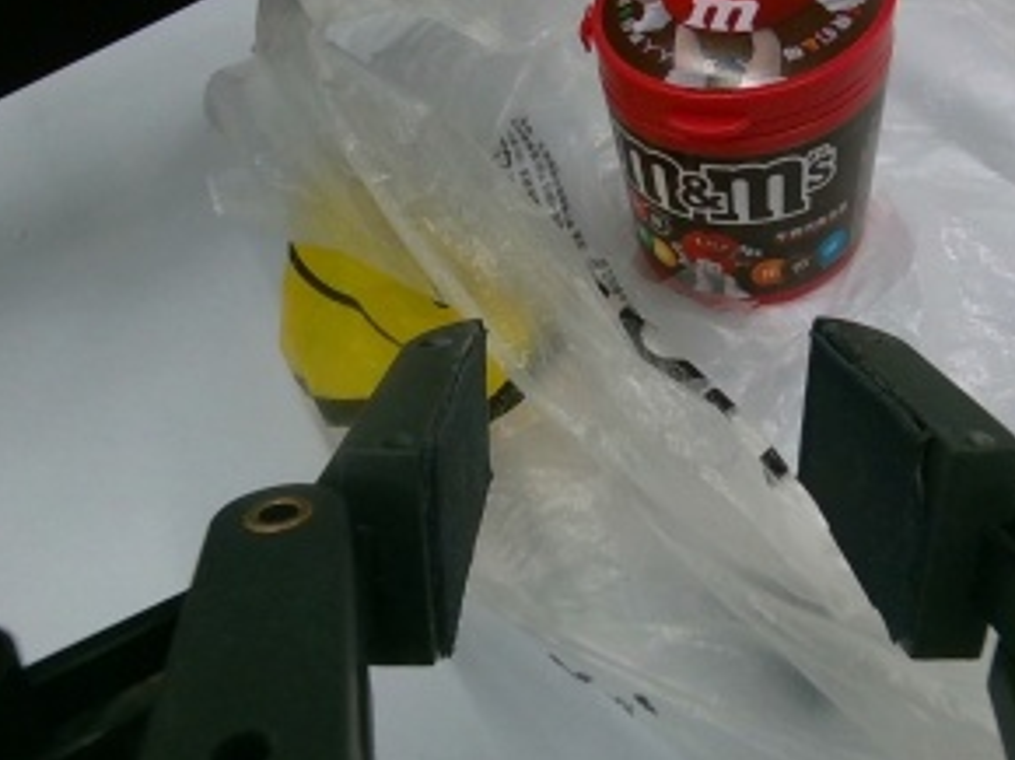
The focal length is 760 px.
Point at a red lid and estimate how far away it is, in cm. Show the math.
Location: (736, 26)
Edge pixels: (586, 45), (890, 45)
Apparent span = 890 − 586 = 304 px
Actual span ≈ 6.3 cm
Depth = focal length × actual span / apparent span = 760 × 6.3 / 304 = 15.8 cm
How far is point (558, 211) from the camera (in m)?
0.24
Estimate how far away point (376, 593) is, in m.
0.07
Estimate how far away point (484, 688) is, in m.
0.18
